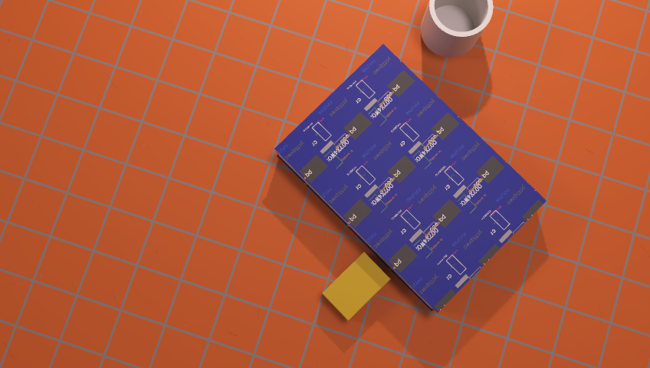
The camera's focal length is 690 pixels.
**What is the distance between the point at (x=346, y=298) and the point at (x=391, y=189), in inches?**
4.2

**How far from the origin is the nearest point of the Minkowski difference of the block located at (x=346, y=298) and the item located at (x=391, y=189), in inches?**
0.3

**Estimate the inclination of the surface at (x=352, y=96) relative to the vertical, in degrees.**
90

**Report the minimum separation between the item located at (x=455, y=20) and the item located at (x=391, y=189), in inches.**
1.5

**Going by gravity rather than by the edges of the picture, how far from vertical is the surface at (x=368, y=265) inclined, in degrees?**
90

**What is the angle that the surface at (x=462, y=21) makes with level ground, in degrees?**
0

